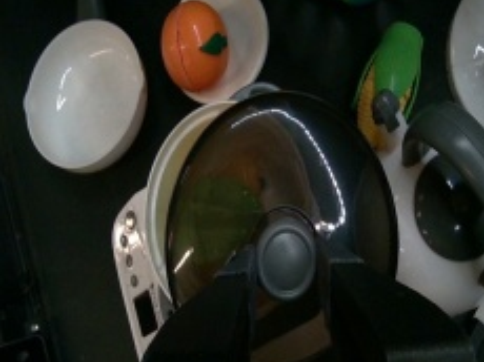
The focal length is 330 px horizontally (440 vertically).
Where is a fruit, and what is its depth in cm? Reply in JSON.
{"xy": [194, 45], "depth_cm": 25.5}
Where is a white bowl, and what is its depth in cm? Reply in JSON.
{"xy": [85, 93], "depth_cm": 32.4}
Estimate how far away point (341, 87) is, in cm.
29.6
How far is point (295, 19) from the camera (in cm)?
31.2
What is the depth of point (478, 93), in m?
0.269
